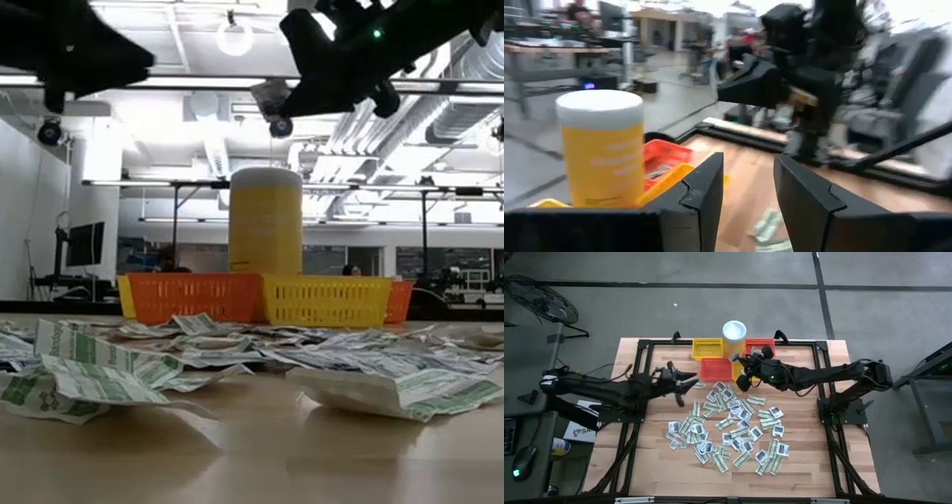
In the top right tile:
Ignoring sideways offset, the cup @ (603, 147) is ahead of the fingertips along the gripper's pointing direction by 17.1 centimeters.
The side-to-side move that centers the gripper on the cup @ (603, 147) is 17.6 centimeters to the left.
